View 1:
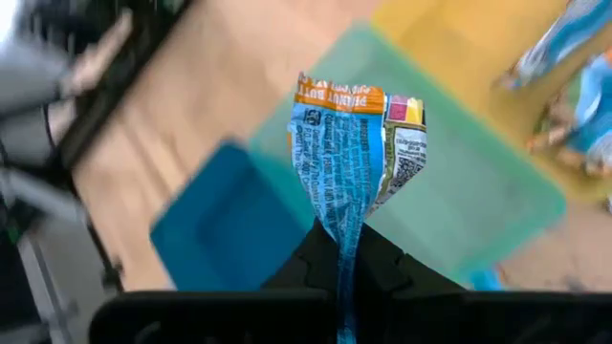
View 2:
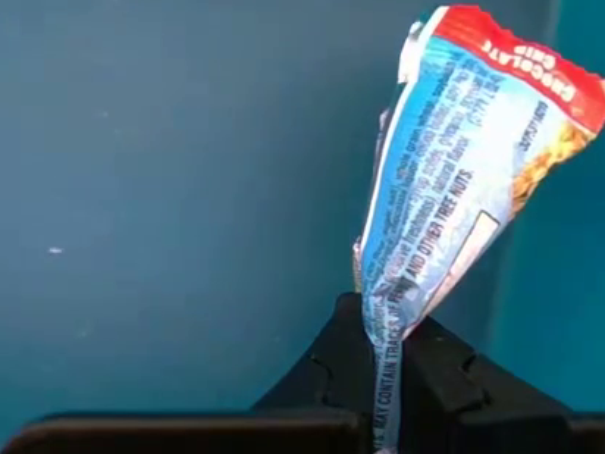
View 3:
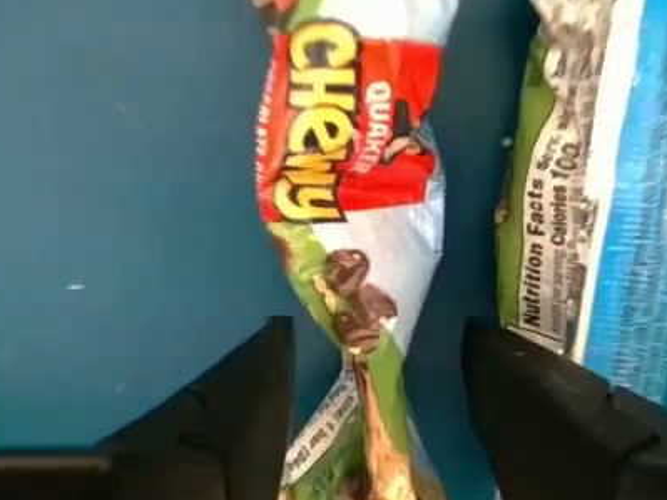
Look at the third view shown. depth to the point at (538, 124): 0.09m
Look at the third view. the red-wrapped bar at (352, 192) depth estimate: 0.09m
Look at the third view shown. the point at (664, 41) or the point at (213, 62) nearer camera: the point at (664, 41)
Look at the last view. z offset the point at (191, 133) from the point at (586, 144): 0.03m
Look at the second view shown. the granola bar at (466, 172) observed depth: 0.07m
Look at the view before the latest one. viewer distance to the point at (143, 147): 0.14m
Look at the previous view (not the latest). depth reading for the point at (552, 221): 0.12m
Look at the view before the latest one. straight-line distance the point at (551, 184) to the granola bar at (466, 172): 0.06m
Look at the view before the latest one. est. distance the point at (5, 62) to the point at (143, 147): 0.04m
